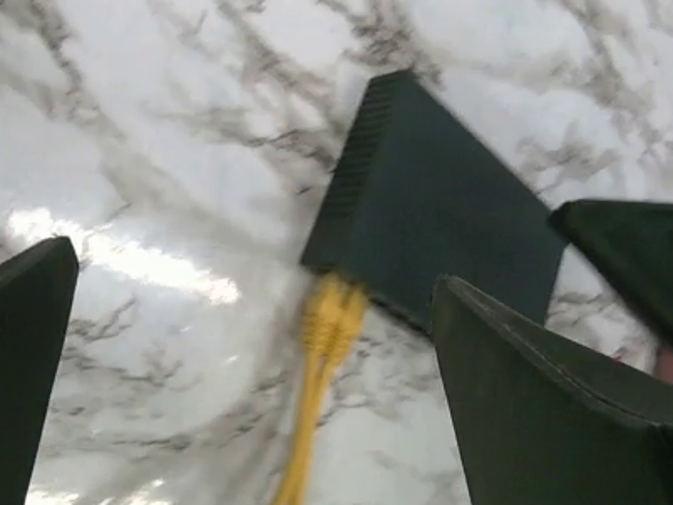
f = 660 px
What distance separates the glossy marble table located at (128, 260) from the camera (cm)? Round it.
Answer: About 23 centimetres.
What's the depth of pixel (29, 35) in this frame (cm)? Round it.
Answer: About 21 centimetres.
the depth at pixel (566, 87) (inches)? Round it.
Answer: About 17 inches.
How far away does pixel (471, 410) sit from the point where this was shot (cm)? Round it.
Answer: About 12 centimetres.
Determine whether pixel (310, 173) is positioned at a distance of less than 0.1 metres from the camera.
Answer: No.
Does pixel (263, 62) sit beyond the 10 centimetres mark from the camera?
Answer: Yes.
